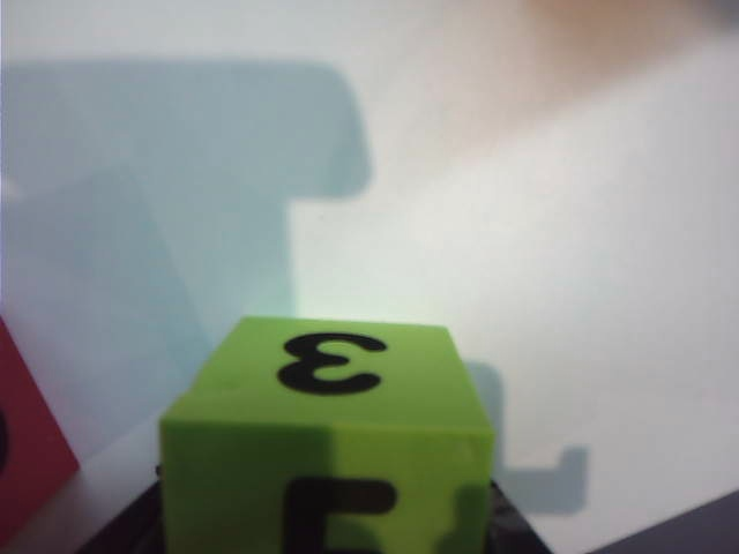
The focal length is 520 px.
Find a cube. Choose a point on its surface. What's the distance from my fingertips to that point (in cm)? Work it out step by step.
Where the fingertips would meet: at (328, 488), depth ≈ 9.5 cm
Cube: at (328, 462), depth ≈ 7.8 cm
Ahead = object depth - fingertip depth = 7.8 - 9.5 = -1.7 cm
Right of the fingertips ≈ 0.2 cm
Down from the fingertips ≈ -1.1 cm
Total distance = √(ahead² + right² + down²) = √((-1.7)² + 0.2² + (-1.1)²) = 2.0 cm
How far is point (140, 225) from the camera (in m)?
0.12
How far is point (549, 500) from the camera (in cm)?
13.7
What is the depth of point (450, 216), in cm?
12.1
